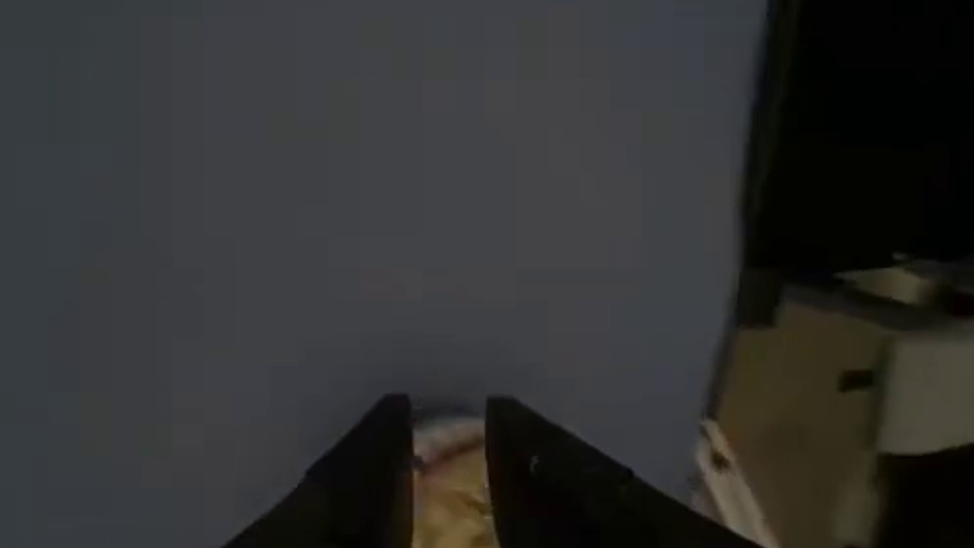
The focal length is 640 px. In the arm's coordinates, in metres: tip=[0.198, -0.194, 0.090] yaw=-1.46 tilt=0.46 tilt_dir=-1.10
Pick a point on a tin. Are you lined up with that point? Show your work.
Tin: pixel (446, 523)
Spot straight below the gripper: (299, 321)
Gap right in the image: about 0.030 m
Gap up in the image: about -0.055 m
Image right, in the arm's axes = (cos(yaw), sin(yaw)) = (cos(-1.46), sin(-1.46)) = (0.111, -0.994)
Image up, in the arm's axes = (-sin(yaw), cos(yaw)) = (0.994, 0.111)
Move = gap right * image right + gap up * image up = 0.030 * (0.111, -0.994) + (-0.055) * (0.994, 0.111) = (-0.051, -0.036) m
New position = tip + move = (0.198, -0.194) + (-0.051, -0.036) = (0.147, -0.230) m
Length of the move = sqrt((-0.051)^2 + (-0.036)^2) = 0.062 m
Lined up (within 0.02 m)? 0.062 >= 0.02, so no
